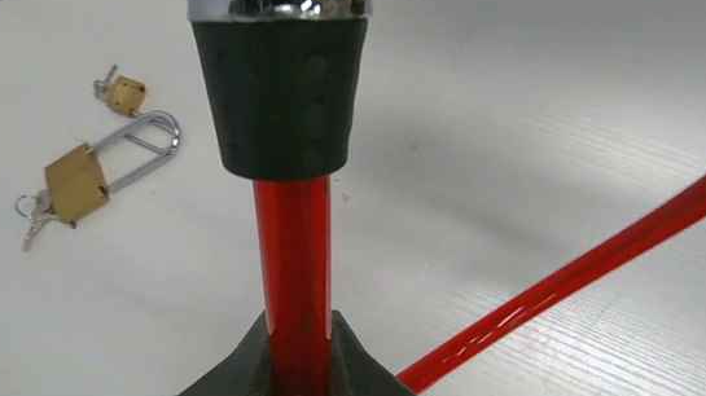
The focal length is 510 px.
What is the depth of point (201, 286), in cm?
38.8
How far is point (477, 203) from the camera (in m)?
0.345
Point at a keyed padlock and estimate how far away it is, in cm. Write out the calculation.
Location: (125, 93)
Edges: (109, 106), (128, 78)
Size in the image = √((128 - 109)² + (106 - 78)²) = 34 px
Actual size ≈ 2.9 cm
Depth = focal length · actual size / size in the image = 510 · 2.9 / 34 = 43.5 cm
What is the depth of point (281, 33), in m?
0.067
